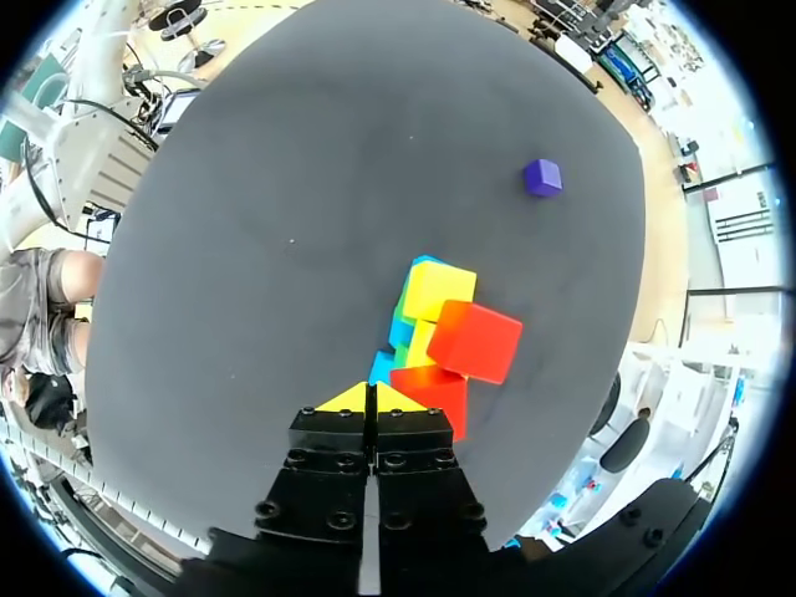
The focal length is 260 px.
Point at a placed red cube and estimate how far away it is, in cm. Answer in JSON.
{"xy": [474, 342], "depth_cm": 10.3}
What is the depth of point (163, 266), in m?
0.192
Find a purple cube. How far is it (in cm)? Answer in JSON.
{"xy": [542, 174], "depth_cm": 21.2}
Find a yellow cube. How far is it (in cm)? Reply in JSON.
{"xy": [435, 282], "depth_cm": 13.1}
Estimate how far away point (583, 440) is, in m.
0.236
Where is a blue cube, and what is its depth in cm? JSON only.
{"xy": [386, 361], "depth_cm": 20.2}
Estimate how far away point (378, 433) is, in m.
0.073
